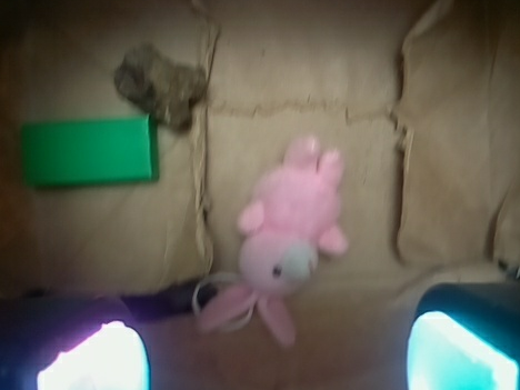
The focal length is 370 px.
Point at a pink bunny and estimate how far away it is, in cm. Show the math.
Position in the image: (288, 223)
Edge pixels: (238, 223), (315, 265)
Size in the image = √((315 - 238)² + (265 - 223)²) = 88 px
Actual size ≈ 4.1 cm
Distance = focal length · actual size / size in the image = 370 · 4.1 / 88 = 17.2 cm
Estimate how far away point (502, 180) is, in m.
0.197
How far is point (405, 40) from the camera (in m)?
0.179
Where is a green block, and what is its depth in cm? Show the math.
Position in the image: (70, 152)
Edge pixels: (23, 156), (157, 147)
Size in the image = √((157 - 23)² + (156 - 147)²) = 134 px
Actual size ≈ 6.6 cm
Distance = focal length · actual size / size in the image = 370 · 6.6 / 134 = 18.2 cm
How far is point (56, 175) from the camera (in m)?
0.174
